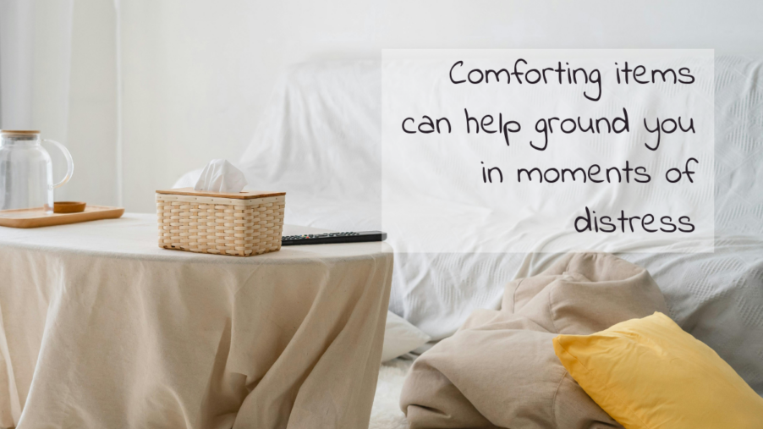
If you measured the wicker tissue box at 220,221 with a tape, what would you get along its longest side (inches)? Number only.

8.8

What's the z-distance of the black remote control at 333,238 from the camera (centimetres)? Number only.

192.3

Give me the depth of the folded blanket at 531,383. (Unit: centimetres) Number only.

187.9

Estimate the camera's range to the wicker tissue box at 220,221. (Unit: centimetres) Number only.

175.6

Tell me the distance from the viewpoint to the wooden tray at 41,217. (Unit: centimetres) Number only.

206.9

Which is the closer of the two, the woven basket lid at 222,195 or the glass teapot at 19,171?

woven basket lid

